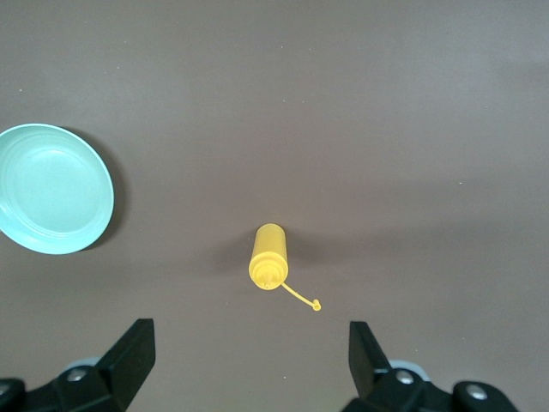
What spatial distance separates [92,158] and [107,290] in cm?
22.4

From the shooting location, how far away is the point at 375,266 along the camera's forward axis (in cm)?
54.8

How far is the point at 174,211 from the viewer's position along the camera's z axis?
525 mm

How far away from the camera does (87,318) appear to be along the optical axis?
571mm

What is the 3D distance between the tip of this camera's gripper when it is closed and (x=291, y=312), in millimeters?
424

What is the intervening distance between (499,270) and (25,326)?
0.820m

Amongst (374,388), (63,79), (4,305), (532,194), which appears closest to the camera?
(374,388)

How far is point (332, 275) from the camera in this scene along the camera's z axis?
55.2 cm

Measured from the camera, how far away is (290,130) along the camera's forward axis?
1.623 ft

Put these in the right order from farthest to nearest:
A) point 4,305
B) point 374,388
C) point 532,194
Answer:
point 4,305 > point 532,194 > point 374,388

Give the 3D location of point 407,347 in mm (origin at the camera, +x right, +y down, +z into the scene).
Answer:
(234, 249, 587)

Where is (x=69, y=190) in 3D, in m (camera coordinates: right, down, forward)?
(-0.323, -0.026, 0.512)

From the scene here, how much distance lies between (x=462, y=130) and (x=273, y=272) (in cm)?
36.0

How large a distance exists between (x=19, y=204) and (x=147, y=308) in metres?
0.259

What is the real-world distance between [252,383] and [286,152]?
0.422 meters

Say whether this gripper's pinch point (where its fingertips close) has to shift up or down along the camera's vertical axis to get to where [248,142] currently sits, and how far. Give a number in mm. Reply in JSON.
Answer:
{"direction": "up", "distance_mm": 157}

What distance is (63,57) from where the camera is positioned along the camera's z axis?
47.0 cm

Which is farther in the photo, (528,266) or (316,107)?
(528,266)

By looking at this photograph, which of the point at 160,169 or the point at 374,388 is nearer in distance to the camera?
the point at 374,388

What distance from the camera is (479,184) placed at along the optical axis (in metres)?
0.516

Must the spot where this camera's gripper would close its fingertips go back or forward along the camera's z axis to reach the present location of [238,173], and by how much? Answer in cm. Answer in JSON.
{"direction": "forward", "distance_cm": 34.7}

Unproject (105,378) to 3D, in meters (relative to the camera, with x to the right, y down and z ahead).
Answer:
(-0.059, 0.058, 0.112)

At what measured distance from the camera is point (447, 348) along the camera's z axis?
588 millimetres

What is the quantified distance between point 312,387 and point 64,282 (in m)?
0.473

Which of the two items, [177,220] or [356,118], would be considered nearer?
[356,118]

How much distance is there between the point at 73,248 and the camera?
51.5cm

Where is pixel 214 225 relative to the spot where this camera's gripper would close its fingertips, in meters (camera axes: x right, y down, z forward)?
(-0.088, -0.031, 0.367)
